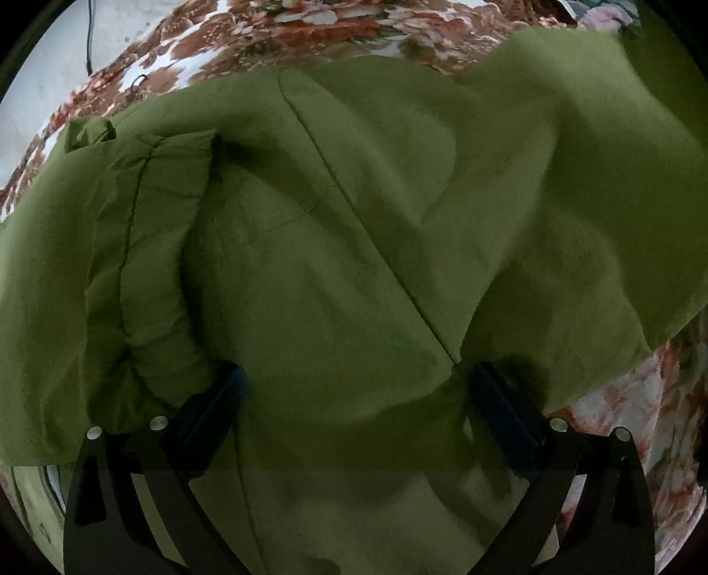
Operator: How far is the surface at column 193, row 410 from where the picture was taken in m? Format: JSON
Robot: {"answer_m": 0.072}
Operator: If you measured from the camera, would the surface at column 439, row 200 or the surface at column 233, row 466 be closer? Format: JSON
Robot: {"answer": "surface at column 233, row 466"}
Operator: Checking: how far is the surface at column 301, row 452 from the surface at column 430, row 118 in m? Format: JSON
Robot: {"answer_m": 0.196}
Operator: Could you work out the distance between the surface at column 239, row 220 and the surface at column 439, row 200 in m? Format: JSON
Robot: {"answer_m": 0.097}
